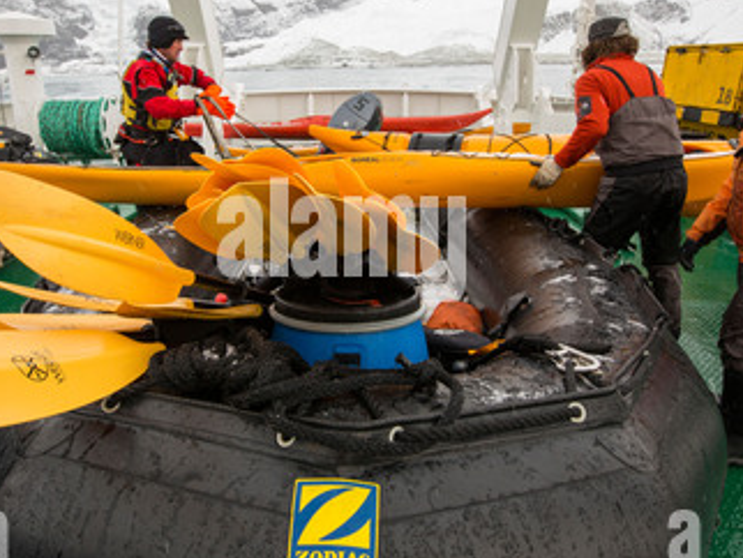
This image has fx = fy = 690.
I'm wondering whether the black trousers at <640, 213> is less wide than 35 centimeters. Answer yes or no.
No
How far back from the lens is the kayak hull at <381, 178>?
Looks like 369 centimeters.
